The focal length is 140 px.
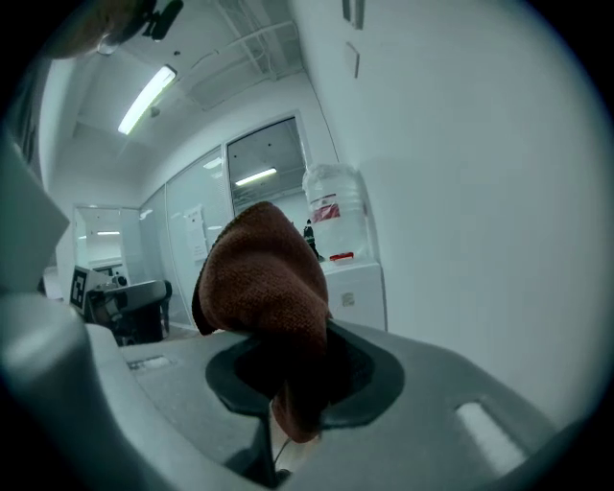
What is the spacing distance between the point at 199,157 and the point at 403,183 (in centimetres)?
228.3

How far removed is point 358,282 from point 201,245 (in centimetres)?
182.3

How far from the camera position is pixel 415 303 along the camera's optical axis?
30.6cm

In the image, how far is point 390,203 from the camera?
0.367 m

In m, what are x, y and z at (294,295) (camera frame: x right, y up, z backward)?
(-0.008, -0.029, -0.082)

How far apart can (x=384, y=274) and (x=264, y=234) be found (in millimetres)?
578

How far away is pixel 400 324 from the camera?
416 millimetres

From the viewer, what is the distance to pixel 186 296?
5.608 feet

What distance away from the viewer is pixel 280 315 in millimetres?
74

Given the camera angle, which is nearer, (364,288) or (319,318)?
(319,318)

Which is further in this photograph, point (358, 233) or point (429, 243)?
point (358, 233)

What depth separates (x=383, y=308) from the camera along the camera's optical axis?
0.557 metres

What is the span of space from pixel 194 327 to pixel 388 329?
2619mm

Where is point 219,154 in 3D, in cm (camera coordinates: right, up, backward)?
(-108.7, 112.7, -144.1)

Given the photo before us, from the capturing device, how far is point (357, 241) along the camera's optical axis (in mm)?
590

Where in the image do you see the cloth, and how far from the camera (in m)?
[270,288], 0.078 m

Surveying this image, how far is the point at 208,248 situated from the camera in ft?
5.077

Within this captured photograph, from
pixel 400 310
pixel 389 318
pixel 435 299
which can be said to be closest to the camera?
pixel 435 299
